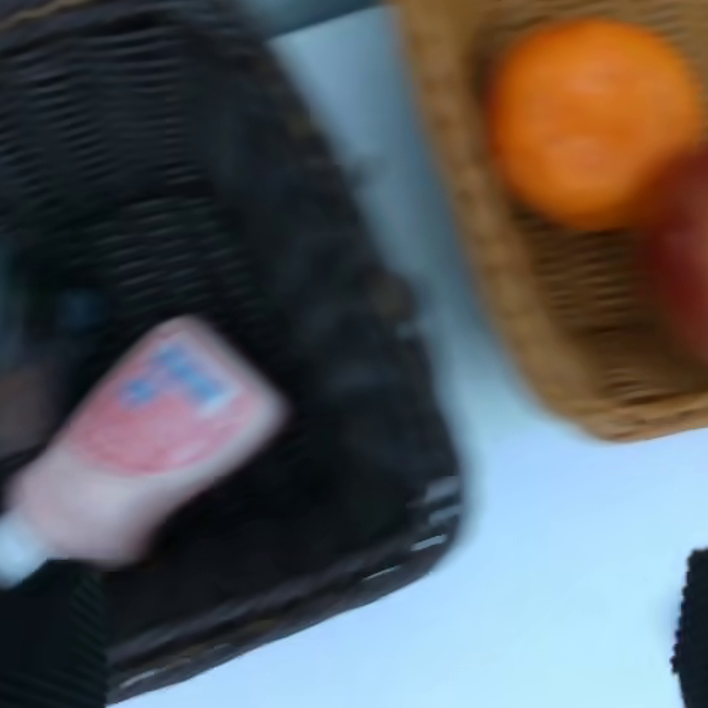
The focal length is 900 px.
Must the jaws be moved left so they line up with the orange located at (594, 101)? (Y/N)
N.

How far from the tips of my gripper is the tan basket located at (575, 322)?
The gap between the jaw tips and the tan basket located at (575, 322) is about 25.0 centimeters.

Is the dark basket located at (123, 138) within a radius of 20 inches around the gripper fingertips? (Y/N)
Y.

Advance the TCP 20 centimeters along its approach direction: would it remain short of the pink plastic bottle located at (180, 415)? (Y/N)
N.

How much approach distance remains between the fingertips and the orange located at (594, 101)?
Only counting the approach direction, the orange located at (594, 101) is forward of the fingertip plane by 22.7 centimeters.

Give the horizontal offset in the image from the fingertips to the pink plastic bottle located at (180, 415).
Compared with the fingertips, the pink plastic bottle located at (180, 415) sits off to the side by 6.2 centimeters left.

